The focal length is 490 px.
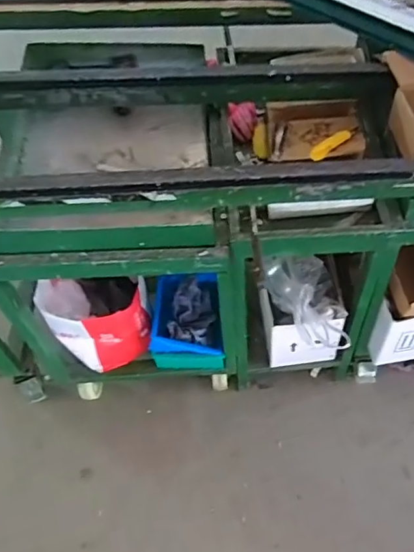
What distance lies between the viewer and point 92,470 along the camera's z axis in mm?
1482

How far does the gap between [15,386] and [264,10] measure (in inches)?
50.20

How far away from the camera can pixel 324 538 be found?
1.28 meters

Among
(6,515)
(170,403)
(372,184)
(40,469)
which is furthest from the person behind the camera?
(170,403)

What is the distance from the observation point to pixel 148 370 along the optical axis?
61.61 inches

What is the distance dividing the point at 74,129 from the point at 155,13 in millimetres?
410

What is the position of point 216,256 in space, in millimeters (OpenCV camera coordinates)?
(24, -35, 1068)

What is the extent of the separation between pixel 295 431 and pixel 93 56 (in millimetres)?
1227

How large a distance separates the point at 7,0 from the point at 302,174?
3.216 ft

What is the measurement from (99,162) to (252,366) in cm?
76.9

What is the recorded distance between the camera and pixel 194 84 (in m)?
1.21

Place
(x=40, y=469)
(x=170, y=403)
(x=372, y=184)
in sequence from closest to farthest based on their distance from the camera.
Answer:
(x=372, y=184) → (x=40, y=469) → (x=170, y=403)

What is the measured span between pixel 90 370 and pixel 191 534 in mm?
561

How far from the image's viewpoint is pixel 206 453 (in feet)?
4.95

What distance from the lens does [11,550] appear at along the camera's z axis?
1.24 metres

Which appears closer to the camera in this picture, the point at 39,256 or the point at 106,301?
the point at 39,256

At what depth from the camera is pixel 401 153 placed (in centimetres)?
111.6

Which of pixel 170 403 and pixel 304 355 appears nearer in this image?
pixel 304 355

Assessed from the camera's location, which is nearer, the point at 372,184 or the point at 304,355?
the point at 372,184

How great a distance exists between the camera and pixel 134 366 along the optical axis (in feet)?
5.09

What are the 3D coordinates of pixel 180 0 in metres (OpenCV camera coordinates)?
(-0.057, -0.727, 1.466)

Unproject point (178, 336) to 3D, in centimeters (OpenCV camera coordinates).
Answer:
(-7.3, 17.0, 136.5)

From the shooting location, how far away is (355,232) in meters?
1.03
